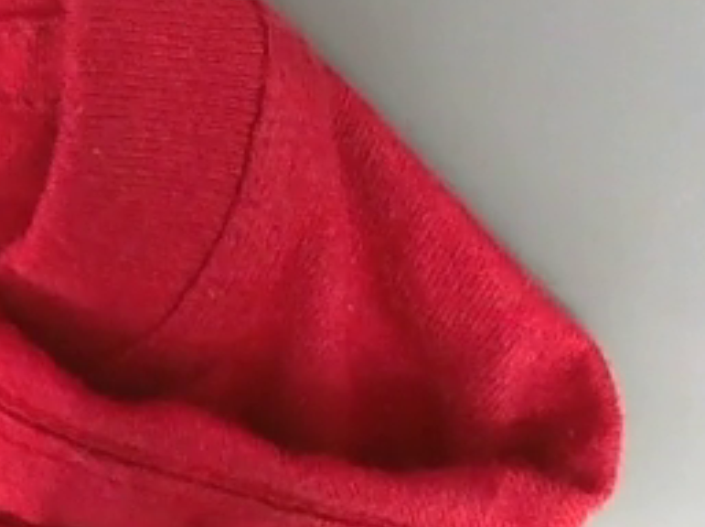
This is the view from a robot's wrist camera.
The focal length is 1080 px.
What is the depth value of the surface at (193, 500)? Answer in metres. Number only. 0.122
The surface at (624, 481) is how far from the camera? Answer in metres. Number only. 0.133
How far does the surface at (464, 59) lie from the point of view of this shot? Answer in metres. Number only. 0.114
